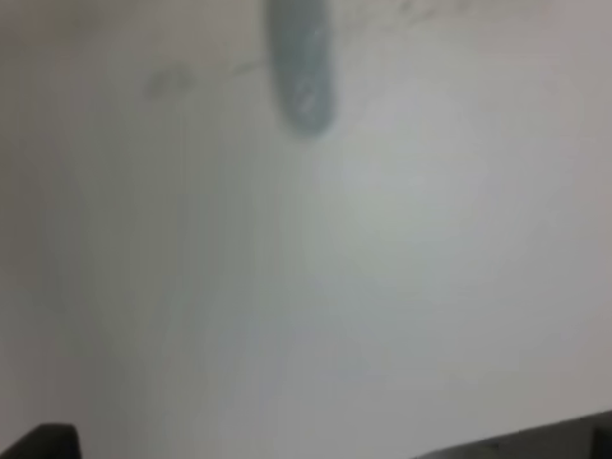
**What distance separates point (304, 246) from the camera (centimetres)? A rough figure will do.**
Maybe 22 centimetres.

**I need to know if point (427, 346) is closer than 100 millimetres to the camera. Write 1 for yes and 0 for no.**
0

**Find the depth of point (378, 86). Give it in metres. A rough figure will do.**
Depth: 0.19 metres.

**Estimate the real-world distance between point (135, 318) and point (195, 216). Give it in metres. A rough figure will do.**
Estimated: 0.04 metres.

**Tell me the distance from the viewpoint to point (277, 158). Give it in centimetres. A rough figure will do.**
21 centimetres, roughly.

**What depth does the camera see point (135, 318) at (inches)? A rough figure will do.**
I'd say 9 inches.

